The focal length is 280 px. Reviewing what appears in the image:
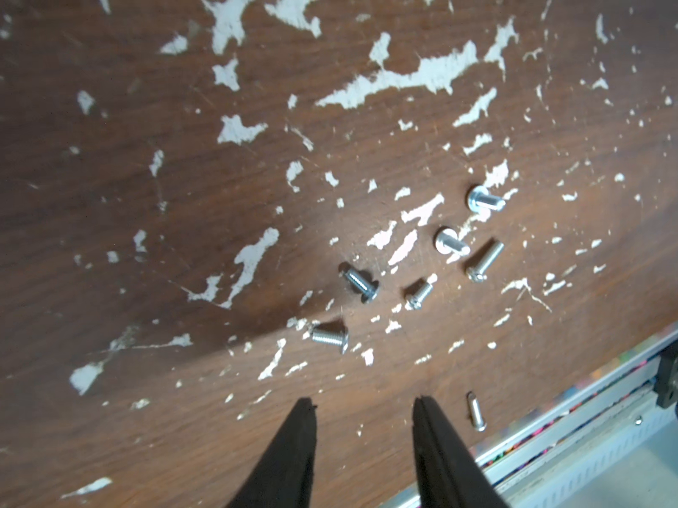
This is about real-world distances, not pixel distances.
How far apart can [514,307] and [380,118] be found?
13.0cm

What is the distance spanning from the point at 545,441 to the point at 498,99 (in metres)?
0.255

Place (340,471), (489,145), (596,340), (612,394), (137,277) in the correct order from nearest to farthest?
(137,277) < (489,145) < (340,471) < (596,340) < (612,394)

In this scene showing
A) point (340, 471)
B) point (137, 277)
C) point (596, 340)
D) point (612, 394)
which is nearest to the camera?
point (137, 277)

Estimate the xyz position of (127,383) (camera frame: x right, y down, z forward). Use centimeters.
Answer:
(-7.7, 4.5, 11.2)

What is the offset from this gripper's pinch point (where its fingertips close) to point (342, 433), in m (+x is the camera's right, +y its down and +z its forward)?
(-0.005, 0.039, 0.056)

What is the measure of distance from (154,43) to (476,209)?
0.130 m

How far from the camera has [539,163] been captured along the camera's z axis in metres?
0.135

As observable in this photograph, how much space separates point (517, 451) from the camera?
215mm

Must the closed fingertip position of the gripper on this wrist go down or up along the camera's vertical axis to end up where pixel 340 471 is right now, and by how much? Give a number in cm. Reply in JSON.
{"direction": "down", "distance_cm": 6.4}

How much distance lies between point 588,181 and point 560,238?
3.2cm

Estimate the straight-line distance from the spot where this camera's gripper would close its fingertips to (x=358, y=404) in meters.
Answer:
0.059

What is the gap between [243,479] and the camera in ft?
0.465

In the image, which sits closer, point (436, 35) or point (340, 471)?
point (436, 35)

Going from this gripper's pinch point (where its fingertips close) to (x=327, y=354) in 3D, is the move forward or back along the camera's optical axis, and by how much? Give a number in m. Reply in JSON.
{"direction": "forward", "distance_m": 0.038}

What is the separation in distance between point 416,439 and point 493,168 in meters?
0.111

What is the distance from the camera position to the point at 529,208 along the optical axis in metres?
0.142

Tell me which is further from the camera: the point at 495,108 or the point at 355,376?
the point at 355,376

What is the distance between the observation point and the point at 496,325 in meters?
0.162

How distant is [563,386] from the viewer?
207mm

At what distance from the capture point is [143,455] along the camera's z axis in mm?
123

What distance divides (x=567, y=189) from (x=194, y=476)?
8.93 inches

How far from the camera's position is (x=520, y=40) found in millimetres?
113

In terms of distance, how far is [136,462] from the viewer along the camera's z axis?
123 millimetres

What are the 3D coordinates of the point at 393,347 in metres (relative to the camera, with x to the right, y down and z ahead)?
(0.028, 0.044, 0.144)

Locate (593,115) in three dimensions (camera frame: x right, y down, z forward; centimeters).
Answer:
(13.1, -6.7, 13.6)
